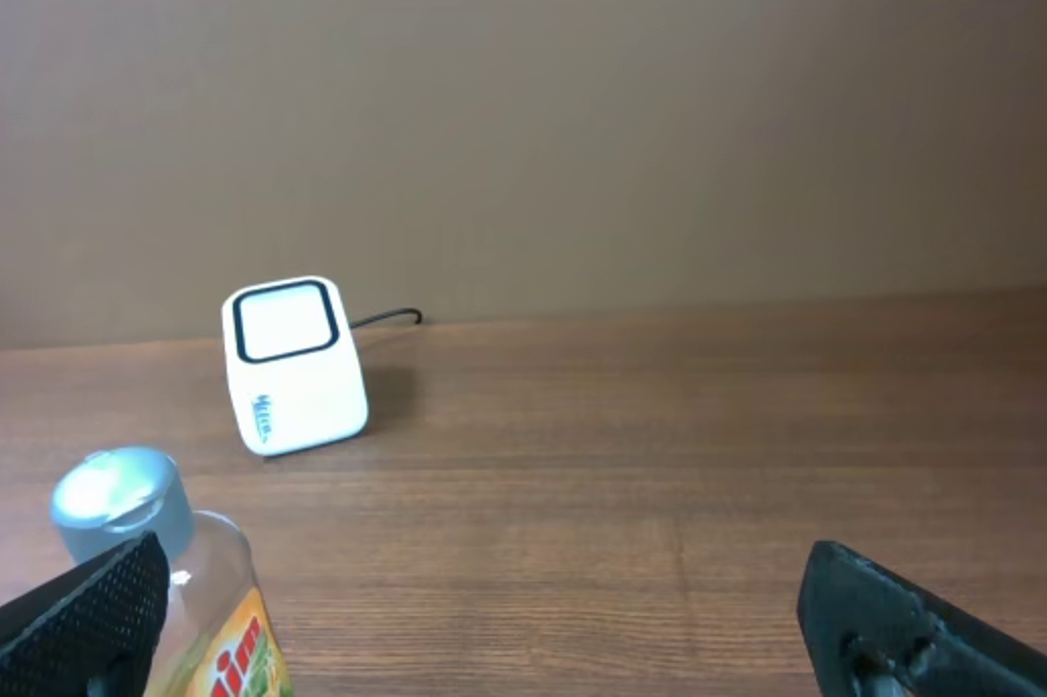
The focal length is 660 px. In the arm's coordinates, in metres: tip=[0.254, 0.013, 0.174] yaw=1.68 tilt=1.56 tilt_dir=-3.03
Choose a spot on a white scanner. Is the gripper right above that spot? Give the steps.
White scanner: pixel (294, 371)
Going straight down, the gripper lands: below the picture
Gap right in the picture ≈ -0.145 m
Gap up in the picture ≈ 0.324 m
Picture right, in the arm's axes = (cos(yaw), sin(yaw)) = (cos(1.68), sin(1.68)) = (-0.109, 0.994)
Picture up, in the arm's axes = (-sin(yaw), cos(yaw)) = (-0.994, -0.109)
Move = gap right × picture right + gap up × picture up = -0.145 × (-0.109, 0.994) + 0.324 × (-0.994, -0.109) = (-0.306, -0.179) m
Goal = tip + move = (0.254, 0.013) + (-0.306, -0.179) = (-0.052, -0.166) m
Distance to move = √((-0.306)² + (-0.179)²) = 0.355 m
Lined up (within 0.02 m)? 0.355 ≥ 0.02, so no
